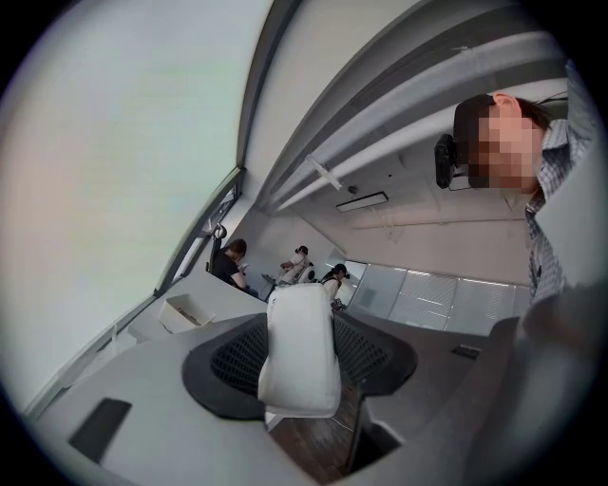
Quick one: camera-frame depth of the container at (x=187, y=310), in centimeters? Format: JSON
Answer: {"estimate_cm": 38.0}
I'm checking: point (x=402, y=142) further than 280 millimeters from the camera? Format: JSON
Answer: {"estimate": true}
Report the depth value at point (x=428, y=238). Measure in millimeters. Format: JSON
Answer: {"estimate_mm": 2579}
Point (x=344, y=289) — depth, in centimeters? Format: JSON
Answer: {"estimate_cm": 400.9}
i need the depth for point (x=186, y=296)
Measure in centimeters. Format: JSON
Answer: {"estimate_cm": 39.3}
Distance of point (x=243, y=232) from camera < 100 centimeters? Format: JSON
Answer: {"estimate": false}
